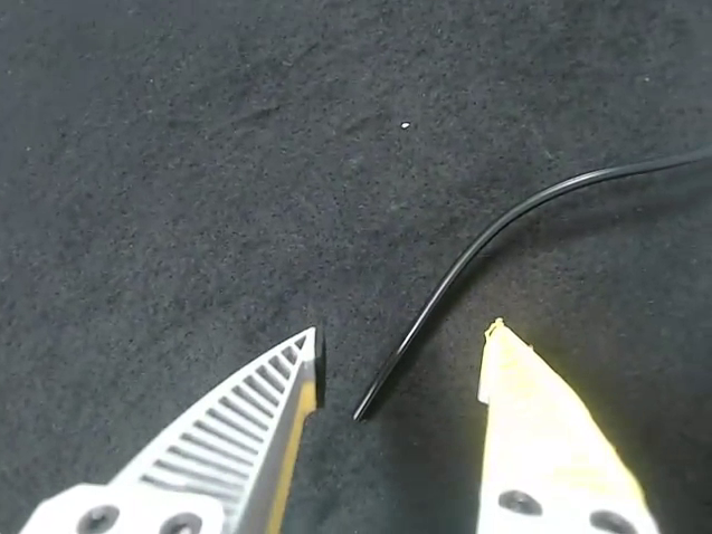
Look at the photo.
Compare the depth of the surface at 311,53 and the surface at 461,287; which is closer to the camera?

It's the surface at 461,287.

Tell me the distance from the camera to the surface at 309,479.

It's roughly 14.0 cm from the lens.

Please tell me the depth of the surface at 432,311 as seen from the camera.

It's roughly 14.2 cm from the lens.

